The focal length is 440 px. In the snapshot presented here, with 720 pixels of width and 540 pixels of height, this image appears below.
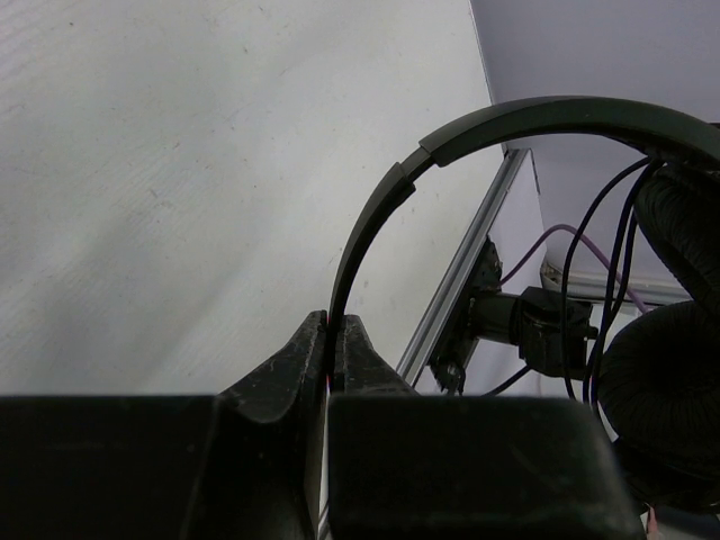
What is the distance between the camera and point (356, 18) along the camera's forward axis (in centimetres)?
34.3

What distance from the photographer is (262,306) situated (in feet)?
0.988

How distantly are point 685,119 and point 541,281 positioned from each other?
78.5cm

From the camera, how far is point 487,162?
0.574 metres

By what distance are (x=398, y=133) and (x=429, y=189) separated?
0.079 meters

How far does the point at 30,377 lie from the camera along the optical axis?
7.76 inches

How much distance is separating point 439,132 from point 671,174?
0.068 m

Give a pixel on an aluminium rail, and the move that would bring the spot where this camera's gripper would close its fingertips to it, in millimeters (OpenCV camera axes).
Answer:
(453,278), offset (127, -12, 377)

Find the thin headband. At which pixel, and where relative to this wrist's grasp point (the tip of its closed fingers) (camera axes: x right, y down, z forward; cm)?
[473,129], offset (3.4, -5.1, -4.5)

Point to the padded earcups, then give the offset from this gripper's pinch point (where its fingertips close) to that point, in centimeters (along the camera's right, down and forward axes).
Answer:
(664, 395), offset (11.7, 2.7, 0.7)

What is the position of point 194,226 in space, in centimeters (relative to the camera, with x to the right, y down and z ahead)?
(-9.1, -2.7, 25.4)

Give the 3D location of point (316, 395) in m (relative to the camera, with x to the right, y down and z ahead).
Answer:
(-0.008, 0.028, 0.100)

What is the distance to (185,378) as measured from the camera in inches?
10.23

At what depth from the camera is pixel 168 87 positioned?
232 millimetres

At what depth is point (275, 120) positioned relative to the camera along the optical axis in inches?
11.49

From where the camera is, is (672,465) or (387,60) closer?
(672,465)

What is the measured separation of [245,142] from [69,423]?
0.865 ft

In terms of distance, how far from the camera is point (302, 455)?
0.076 m

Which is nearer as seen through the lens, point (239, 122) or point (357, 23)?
point (239, 122)

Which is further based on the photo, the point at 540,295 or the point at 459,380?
the point at 459,380
